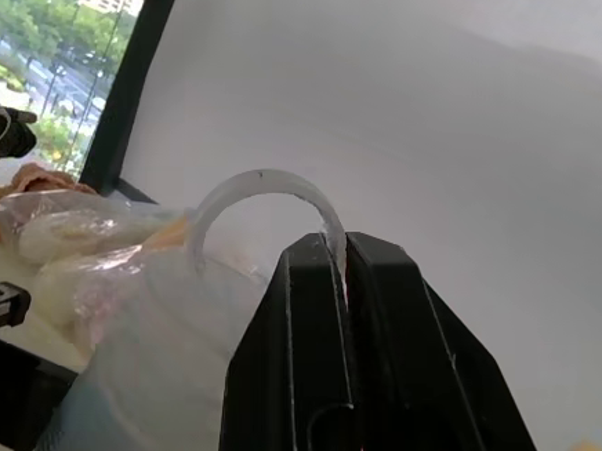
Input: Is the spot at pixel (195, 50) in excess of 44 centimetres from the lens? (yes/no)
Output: Yes
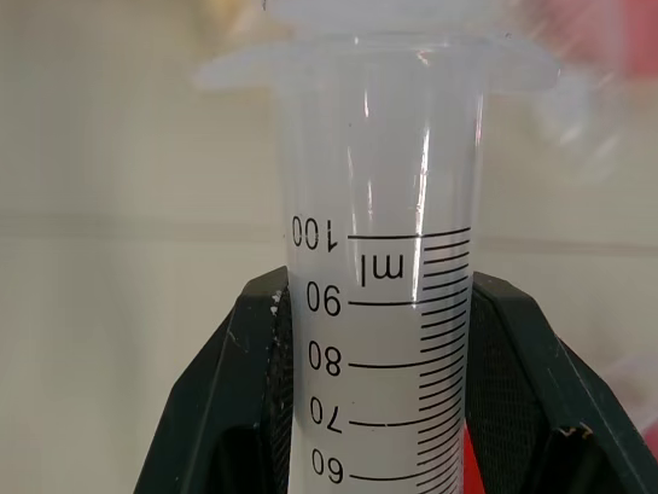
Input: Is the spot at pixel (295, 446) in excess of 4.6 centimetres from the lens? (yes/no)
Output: Yes
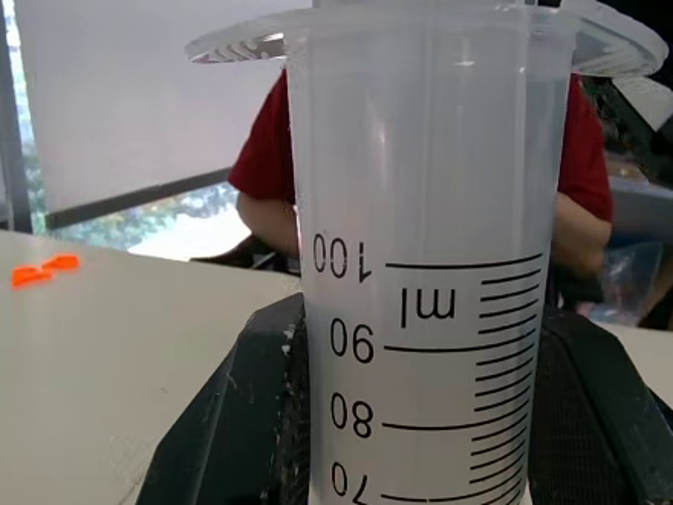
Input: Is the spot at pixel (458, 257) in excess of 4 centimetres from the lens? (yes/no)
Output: Yes
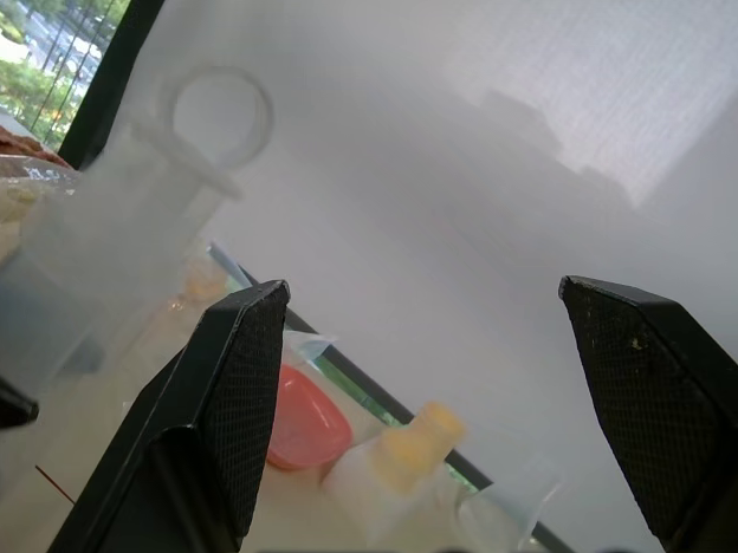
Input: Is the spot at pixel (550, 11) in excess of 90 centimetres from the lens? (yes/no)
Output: No
